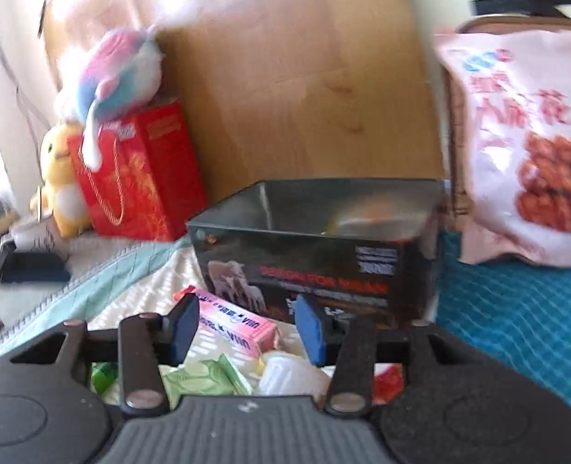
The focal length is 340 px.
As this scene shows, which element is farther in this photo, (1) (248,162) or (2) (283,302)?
(1) (248,162)

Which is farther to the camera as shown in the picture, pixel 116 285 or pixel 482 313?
pixel 116 285

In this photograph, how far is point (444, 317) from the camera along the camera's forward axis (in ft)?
0.74

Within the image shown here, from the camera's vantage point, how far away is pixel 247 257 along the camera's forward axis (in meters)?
0.26

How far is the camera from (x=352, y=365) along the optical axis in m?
0.07

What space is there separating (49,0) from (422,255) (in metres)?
0.86

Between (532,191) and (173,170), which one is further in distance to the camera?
(173,170)

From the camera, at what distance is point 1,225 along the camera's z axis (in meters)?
0.65

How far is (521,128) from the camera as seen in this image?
237 mm

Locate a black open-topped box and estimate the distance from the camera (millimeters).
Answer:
[318,246], 228 millimeters

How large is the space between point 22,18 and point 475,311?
105.7 centimetres

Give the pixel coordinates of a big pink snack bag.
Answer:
(539, 145)

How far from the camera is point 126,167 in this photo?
45.6 centimetres

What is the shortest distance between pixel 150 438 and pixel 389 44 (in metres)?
0.39

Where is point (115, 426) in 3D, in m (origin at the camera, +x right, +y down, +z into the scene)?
(-0.028, 0.034, 0.047)

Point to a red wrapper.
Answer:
[388, 383]

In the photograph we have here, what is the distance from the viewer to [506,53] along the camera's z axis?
0.788ft

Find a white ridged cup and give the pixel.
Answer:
(285, 376)

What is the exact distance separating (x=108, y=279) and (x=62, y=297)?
0.06m

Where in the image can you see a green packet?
[208,376]

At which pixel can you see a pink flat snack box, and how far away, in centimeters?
[235,325], 25.1 centimeters

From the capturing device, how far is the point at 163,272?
0.36 meters

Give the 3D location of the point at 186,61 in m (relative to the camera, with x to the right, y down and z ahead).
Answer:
(-0.141, -0.253, 0.451)
